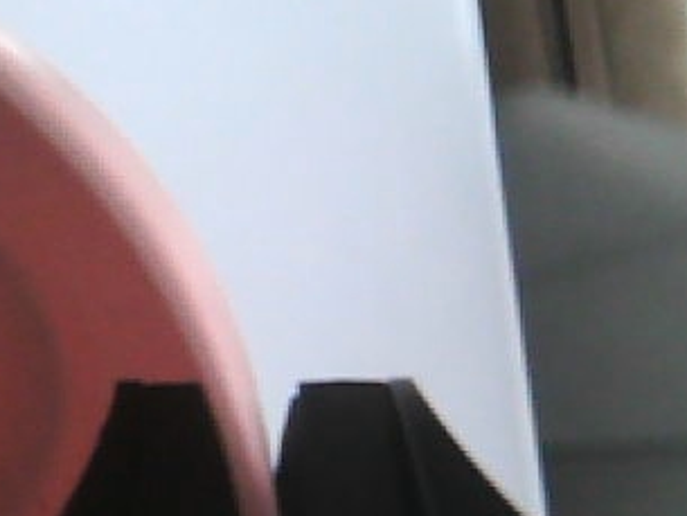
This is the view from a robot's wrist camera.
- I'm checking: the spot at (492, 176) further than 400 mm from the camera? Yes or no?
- Yes.
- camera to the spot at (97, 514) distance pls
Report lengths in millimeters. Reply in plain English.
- It's 88 mm away.
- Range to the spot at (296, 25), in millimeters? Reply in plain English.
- Approximately 614 mm.
